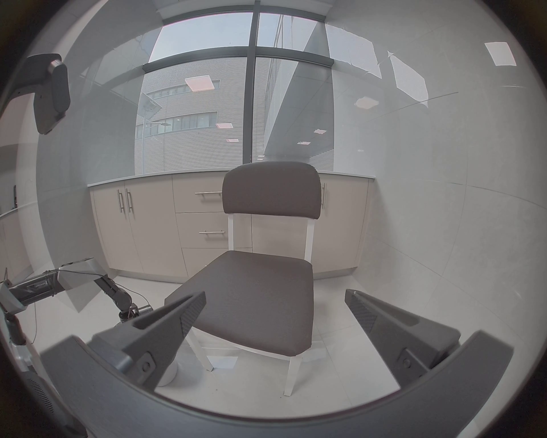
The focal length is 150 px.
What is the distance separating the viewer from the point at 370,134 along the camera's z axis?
80.3 cm

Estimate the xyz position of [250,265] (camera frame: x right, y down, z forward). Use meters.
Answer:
(-0.078, 0.160, 0.500)

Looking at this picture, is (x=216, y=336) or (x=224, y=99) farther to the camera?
(x=224, y=99)

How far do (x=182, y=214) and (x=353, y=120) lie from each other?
4.609ft

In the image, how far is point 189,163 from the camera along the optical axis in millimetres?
1140

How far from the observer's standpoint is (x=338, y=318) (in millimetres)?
713

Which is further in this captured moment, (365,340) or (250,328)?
(365,340)

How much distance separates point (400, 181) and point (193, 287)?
3.386 ft

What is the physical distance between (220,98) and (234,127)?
0.998ft

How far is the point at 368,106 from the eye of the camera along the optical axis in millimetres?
759

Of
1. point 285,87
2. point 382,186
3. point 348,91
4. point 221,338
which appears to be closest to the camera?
point 221,338

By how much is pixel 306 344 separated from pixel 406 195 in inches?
32.22

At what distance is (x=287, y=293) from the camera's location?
35.5 cm

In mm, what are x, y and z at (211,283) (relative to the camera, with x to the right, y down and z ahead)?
(-175, 183, 384)

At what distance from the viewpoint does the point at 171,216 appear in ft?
2.501

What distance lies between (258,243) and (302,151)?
0.934 m

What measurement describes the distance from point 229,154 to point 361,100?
3.730 ft

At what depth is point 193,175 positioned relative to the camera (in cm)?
72.0

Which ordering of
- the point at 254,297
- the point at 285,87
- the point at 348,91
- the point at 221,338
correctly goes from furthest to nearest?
1. the point at 285,87
2. the point at 348,91
3. the point at 254,297
4. the point at 221,338

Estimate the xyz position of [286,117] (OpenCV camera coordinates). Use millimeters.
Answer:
(117, -897, 1143)

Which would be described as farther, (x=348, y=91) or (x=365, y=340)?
(x=348, y=91)

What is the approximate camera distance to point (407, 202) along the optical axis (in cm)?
59.9

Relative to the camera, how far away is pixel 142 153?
1.047 m
